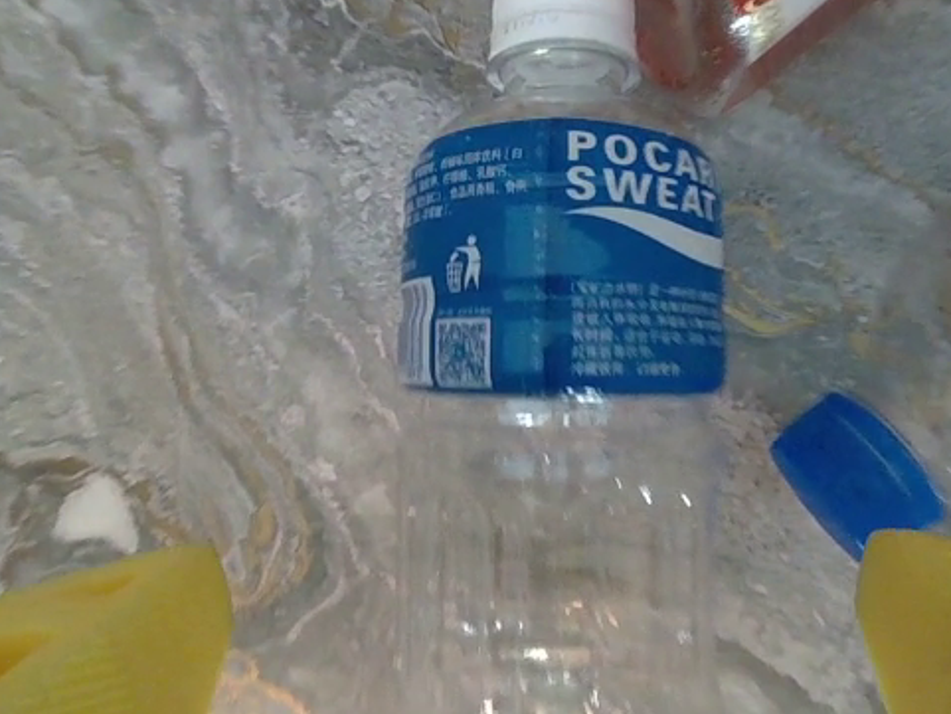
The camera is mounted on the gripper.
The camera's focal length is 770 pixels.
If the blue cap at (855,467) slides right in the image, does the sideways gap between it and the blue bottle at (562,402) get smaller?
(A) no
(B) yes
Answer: A
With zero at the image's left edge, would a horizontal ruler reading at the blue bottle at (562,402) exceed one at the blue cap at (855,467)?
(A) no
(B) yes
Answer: A
